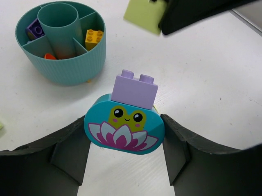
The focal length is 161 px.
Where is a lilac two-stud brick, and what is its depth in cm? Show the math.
Position in the image: (135, 88)
Edges: (114, 83), (156, 95)
Span in the image = √((156 − 114)² + (95 − 83)²) = 44 px
Physical span ≈ 3.1 cm
Depth = focal length × physical span / span in the image = 161 × 3.1 / 44 = 11.3 cm
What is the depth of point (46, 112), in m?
0.30
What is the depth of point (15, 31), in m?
0.26
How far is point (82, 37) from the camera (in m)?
0.30
